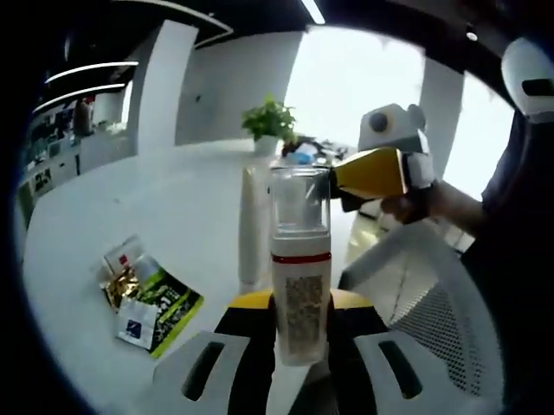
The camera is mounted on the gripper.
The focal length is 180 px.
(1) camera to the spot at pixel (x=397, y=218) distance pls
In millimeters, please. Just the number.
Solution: 180
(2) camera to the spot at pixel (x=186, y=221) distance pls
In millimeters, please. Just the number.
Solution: 345
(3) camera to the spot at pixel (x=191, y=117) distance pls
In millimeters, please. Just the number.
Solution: 2411
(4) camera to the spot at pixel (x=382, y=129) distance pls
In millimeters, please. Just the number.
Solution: 160
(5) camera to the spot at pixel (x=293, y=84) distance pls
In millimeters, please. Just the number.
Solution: 1999
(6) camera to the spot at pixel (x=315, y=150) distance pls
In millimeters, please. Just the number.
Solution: 1003
